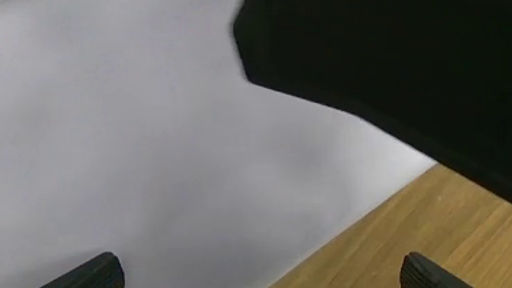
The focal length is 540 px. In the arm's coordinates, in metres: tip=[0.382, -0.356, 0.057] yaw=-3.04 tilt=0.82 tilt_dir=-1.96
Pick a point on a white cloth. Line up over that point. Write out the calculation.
White cloth: pixel (50, 109)
Going straight down, the gripper lands at: (217, 238)
Offset right in the picture ≈ -0.049 m
Offset up in the picture ≈ 0.043 m
Picture right, in the arm's axes = (cos(yaw), sin(yaw)) = (cos(-3.04), sin(-3.04)) = (-0.995, -0.101)
Picture up, in the arm's axes = (-sin(yaw), cos(yaw)) = (0.101, -0.995)
Move = offset right × picture right + offset up × picture up = -0.049 × (-0.995, -0.101) + 0.043 × (0.101, -0.995) = (0.053, -0.038) m
Target = tip + move = (0.382, -0.356) + (0.053, -0.038) = (0.435, -0.394) m
Distance to move = √(0.053² + (-0.038)²) = 0.065 m
Lined up already (within 0.02 m)? 0.065 ≥ 0.02, so no
